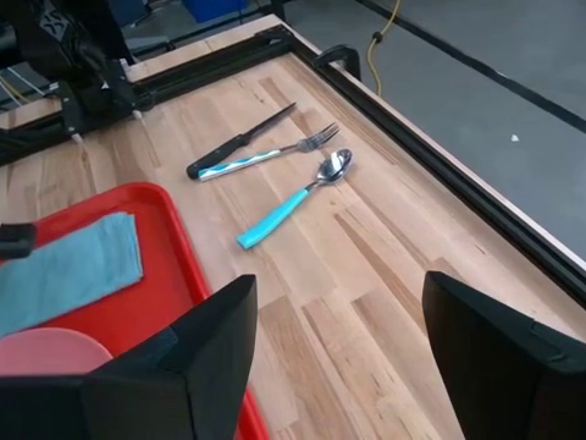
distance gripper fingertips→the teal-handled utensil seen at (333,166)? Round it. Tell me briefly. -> approx 0.43 m
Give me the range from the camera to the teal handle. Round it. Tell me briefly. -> Roughly 0.47 m.
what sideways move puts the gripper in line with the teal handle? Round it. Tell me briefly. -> Probably 0.05 m to the left.
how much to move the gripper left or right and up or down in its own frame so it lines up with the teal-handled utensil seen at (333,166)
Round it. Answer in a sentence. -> Go 0.03 m to the right and 0.06 m down.
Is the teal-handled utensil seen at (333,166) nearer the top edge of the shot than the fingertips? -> Yes.
